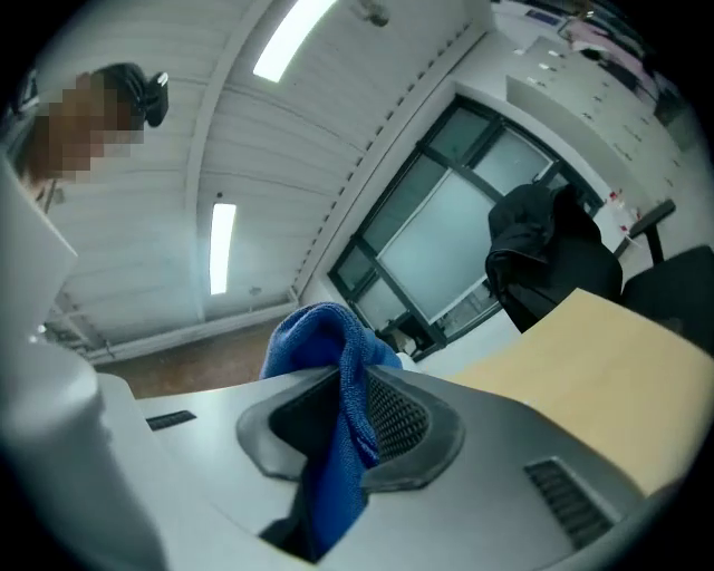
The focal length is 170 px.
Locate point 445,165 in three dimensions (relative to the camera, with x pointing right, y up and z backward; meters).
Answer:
(1.177, 1.498, -1.765)

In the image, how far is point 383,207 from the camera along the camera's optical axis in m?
2.51

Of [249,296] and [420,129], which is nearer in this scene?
[420,129]

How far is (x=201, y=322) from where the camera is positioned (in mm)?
2193

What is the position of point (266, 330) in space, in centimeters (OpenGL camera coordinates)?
(-174.0, -96.6, -305.2)

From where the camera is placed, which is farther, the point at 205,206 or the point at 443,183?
the point at 443,183

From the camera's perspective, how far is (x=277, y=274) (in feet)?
9.60

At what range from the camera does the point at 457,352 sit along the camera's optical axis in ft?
6.01

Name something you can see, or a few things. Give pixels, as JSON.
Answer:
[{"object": "cloth", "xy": [318, 330]}]

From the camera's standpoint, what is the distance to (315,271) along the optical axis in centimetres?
312.2

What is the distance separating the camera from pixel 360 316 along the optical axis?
2.94 meters

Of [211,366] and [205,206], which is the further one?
[211,366]

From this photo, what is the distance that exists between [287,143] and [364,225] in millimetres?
1669

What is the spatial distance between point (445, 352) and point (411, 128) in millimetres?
2913

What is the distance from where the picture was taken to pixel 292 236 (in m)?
2.47

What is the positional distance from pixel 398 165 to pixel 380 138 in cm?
45.1

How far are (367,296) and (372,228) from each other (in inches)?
45.10

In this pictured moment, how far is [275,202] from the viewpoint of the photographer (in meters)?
1.83
